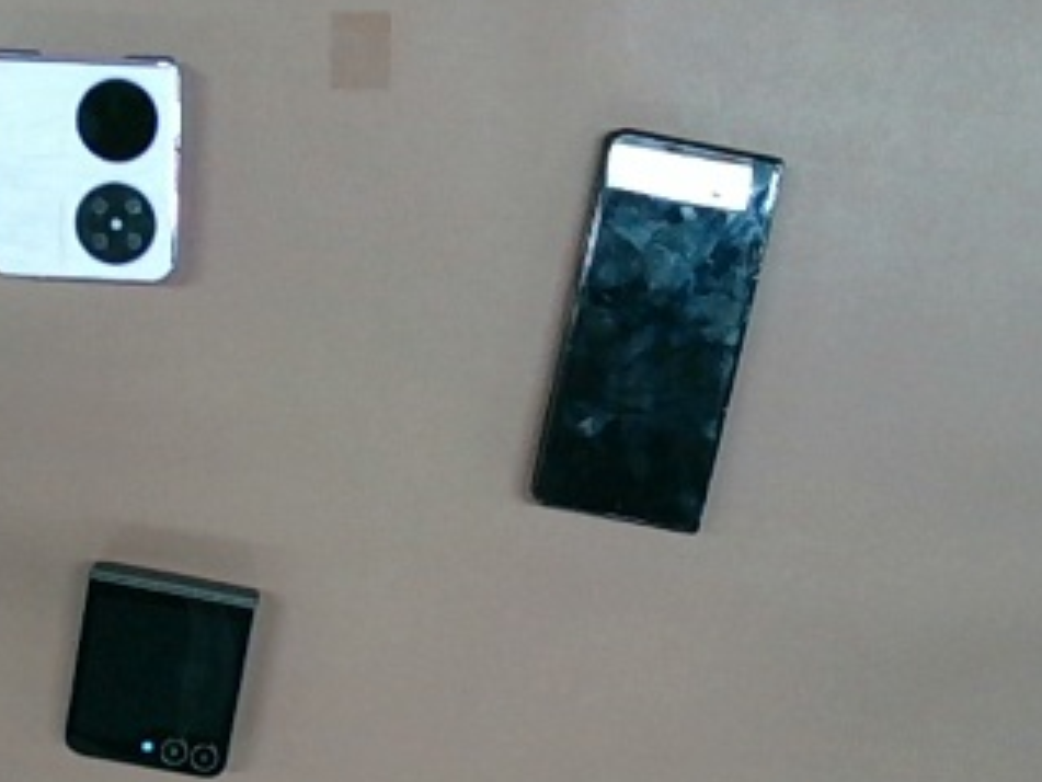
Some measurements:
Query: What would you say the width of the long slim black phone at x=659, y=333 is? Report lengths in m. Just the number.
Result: 0.075
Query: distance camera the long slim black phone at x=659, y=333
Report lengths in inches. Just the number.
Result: 20.6
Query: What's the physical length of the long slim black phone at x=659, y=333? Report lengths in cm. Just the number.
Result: 15.7
